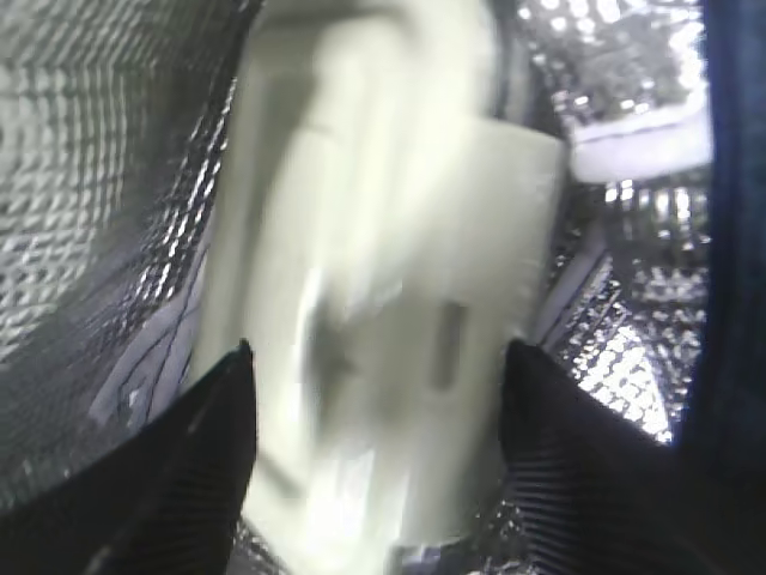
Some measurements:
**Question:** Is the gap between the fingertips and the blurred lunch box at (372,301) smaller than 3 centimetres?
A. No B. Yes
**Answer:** B. Yes

